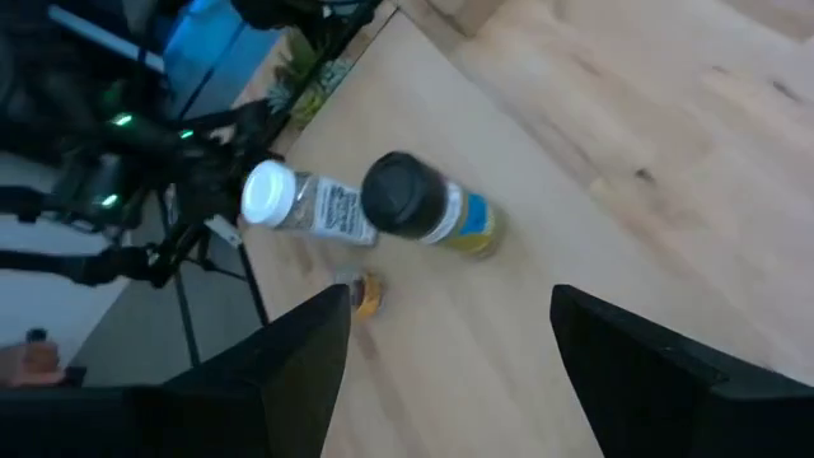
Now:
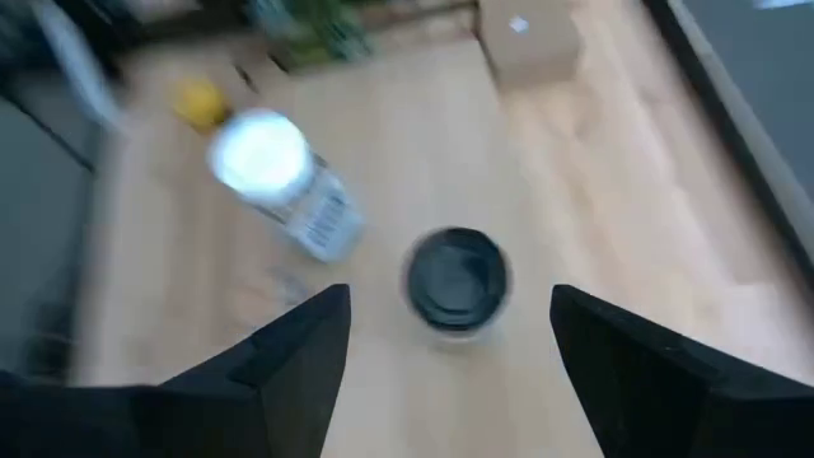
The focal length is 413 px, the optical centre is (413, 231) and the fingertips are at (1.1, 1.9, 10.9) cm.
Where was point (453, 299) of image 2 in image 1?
[396, 204]
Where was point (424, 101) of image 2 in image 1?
[384, 81]
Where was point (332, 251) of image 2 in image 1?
[361, 232]
